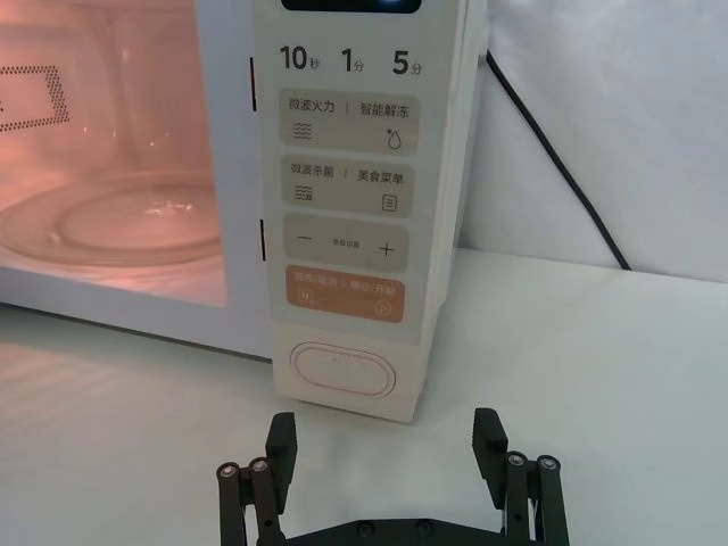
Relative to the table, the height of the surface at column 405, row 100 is 178 millimetres.
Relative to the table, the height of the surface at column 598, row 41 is 206 millimetres.
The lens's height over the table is 197 millimetres.
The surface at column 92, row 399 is 0 millimetres above the table.
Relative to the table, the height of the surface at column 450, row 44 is 198 millimetres.
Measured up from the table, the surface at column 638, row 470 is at 0 millimetres.
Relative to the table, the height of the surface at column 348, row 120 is 169 millimetres.
